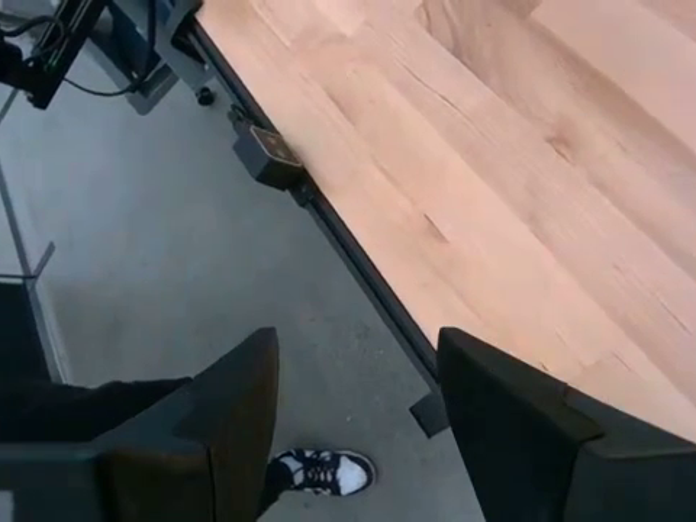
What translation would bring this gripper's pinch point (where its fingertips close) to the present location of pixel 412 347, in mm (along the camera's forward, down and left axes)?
(251, 46, -44)

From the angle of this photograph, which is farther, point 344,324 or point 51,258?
point 51,258

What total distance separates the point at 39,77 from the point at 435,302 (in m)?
0.683

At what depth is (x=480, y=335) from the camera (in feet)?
1.104

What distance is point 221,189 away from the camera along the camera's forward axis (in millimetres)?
1718

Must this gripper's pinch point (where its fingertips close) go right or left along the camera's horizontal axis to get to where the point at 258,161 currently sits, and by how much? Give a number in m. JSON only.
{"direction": "left", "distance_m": 0.079}

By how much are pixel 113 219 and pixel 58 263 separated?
0.497m

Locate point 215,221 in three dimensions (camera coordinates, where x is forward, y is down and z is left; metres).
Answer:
(1.715, -0.148, 0.493)

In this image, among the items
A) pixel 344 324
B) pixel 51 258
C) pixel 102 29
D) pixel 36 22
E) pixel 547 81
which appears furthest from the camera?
pixel 51 258

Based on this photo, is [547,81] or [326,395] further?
[326,395]

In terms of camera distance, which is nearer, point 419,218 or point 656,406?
point 656,406

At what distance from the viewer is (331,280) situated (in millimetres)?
1433

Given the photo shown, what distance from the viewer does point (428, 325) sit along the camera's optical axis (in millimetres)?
356

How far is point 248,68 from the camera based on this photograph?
469 millimetres

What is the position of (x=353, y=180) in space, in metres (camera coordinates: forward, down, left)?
(0.399, -0.068, -0.004)

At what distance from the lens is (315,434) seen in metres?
1.400

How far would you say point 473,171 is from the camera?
34.8cm

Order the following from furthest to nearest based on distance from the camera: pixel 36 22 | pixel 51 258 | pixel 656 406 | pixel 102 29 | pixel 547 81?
1. pixel 51 258
2. pixel 102 29
3. pixel 36 22
4. pixel 547 81
5. pixel 656 406

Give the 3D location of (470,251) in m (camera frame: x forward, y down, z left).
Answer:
(0.345, -0.007, -0.088)

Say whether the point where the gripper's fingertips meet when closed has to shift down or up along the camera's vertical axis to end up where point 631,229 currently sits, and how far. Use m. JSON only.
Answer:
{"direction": "up", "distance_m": 0.038}

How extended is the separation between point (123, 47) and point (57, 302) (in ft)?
5.564

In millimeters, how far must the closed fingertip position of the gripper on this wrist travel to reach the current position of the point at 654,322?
251

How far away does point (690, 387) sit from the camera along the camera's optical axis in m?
0.275

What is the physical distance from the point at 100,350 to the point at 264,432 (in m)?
2.237

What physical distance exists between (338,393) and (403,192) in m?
1.098

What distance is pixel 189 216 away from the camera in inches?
70.59
